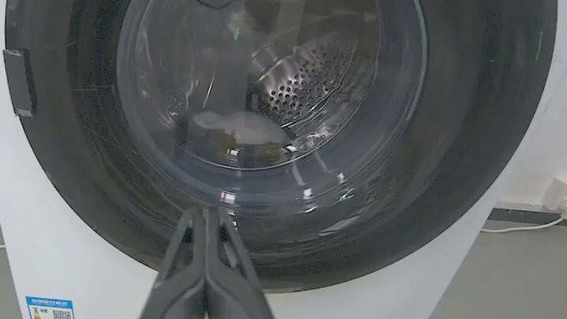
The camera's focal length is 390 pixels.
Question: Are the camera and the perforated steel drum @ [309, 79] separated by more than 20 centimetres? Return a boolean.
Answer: true

